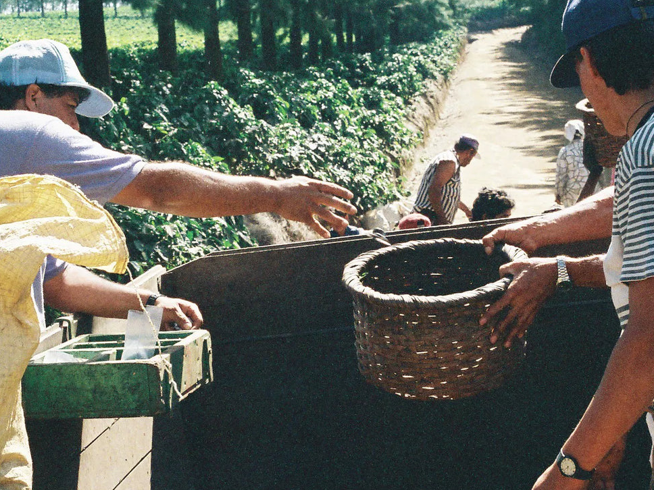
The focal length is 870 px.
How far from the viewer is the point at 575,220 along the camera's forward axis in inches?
118

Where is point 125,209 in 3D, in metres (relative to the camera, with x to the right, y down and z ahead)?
(-1.45, -0.25, 6.23)

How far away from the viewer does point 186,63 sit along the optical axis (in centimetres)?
2044

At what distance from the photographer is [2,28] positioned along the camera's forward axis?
65.6m

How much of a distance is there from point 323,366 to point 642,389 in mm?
2039

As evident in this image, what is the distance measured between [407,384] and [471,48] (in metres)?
70.6

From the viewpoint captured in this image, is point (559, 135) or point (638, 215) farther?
point (559, 135)

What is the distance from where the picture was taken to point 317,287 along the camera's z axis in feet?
12.1

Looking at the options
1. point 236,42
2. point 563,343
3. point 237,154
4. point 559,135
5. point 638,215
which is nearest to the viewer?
point 638,215

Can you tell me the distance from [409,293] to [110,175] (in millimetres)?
1245

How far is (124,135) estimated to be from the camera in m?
7.61

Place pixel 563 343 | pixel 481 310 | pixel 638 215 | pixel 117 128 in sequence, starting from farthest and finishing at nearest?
pixel 117 128, pixel 563 343, pixel 481 310, pixel 638 215

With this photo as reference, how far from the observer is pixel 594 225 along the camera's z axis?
2.99 m

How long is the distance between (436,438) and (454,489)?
0.24 m

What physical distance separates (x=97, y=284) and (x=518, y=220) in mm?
1673

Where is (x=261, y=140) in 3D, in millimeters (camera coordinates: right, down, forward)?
(-740, -1182, 9741)

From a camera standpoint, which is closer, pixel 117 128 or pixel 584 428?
pixel 584 428

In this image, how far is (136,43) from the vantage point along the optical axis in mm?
31560

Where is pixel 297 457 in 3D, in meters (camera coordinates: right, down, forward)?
(-0.13, 0.92, 3.77)

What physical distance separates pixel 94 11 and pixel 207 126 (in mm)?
1798

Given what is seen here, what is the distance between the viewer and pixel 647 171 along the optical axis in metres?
1.81

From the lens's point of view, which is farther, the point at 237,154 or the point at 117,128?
the point at 237,154

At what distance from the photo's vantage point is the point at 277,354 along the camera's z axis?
12.3 ft
